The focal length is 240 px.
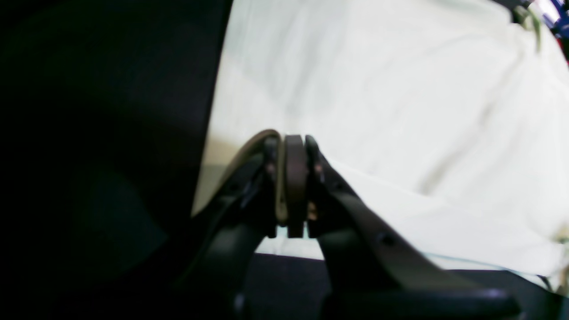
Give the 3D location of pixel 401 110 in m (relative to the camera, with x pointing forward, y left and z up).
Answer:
(0.251, -0.117, 0.055)

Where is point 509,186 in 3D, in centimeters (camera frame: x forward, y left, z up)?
(28.8, -26.6, -2.8)

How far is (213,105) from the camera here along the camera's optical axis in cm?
19.2

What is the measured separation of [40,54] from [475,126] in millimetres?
413

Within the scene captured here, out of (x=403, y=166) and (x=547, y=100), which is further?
(x=547, y=100)

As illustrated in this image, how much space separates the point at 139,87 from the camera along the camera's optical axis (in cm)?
17.8

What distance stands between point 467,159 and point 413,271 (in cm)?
28.0

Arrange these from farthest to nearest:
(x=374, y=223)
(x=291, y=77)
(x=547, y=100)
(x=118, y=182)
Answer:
(x=547, y=100)
(x=291, y=77)
(x=118, y=182)
(x=374, y=223)

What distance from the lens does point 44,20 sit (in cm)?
16.8

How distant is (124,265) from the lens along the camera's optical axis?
0.16 metres

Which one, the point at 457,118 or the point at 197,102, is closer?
the point at 197,102

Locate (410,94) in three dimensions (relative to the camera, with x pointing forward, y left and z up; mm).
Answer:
(259, -131, 74)

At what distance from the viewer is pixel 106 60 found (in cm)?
17.5

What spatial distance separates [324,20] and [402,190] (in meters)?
0.18

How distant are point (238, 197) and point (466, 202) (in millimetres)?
281

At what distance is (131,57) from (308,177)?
17.3 cm

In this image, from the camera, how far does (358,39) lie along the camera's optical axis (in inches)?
9.82

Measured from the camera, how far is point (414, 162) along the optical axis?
24.7cm

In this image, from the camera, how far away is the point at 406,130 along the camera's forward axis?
0.25m

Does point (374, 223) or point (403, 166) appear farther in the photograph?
point (403, 166)

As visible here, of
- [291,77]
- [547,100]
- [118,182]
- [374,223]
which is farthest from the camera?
[547,100]

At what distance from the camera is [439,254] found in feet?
0.78

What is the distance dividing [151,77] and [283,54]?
111 mm
